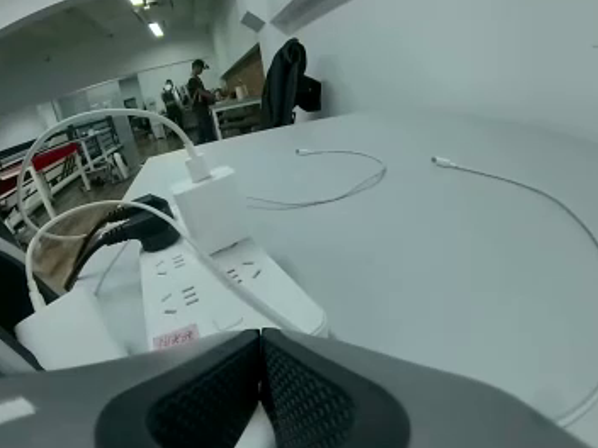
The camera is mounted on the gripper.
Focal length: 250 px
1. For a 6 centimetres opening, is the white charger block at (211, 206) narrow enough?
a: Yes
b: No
a
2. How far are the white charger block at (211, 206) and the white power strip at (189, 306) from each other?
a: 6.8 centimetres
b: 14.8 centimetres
a
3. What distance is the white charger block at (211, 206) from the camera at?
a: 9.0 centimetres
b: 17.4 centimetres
b
